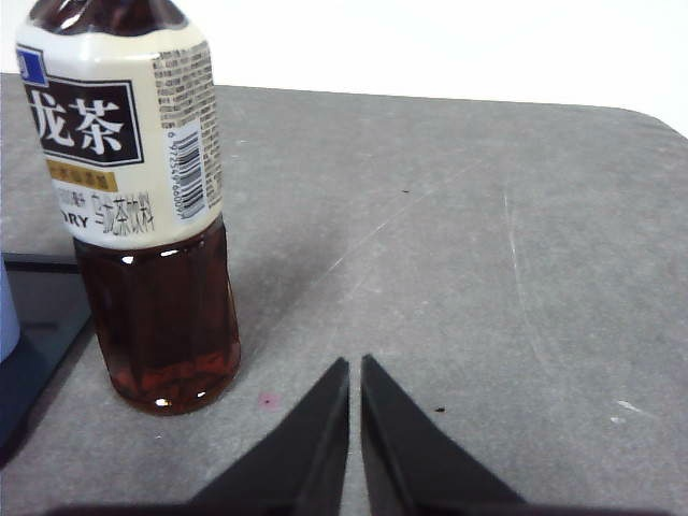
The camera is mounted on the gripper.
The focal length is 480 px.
If I'm looking through this camera, how far away is the point at (x=56, y=25)? Answer in a sentence.
Answer: Along the camera's viewing axis, the point at (x=56, y=25) is 14.4 cm out.
Check whether the distance from the camera to the point at (x=119, y=359) is below 9.3 cm. True or false?
Answer: False.
Depth check: which is nearer the camera, the point at (x=166, y=48) or the point at (x=191, y=172)? Answer in a sentence.
Answer: Comparing the point at (x=166, y=48) with the point at (x=191, y=172), the nearer to the camera is the point at (x=166, y=48).
Tell me how far into the scene the point at (x=147, y=384) sits, measured from the camera. Answer in a sentence.
Answer: The estimated depth of the point at (x=147, y=384) from the camera is 22.5 cm.
Distance between the point at (x=166, y=48) and the point at (x=56, y=25) please
Reply in plain English.
Answer: Straight-line distance, the point at (x=166, y=48) to the point at (x=56, y=25): 3.1 cm.
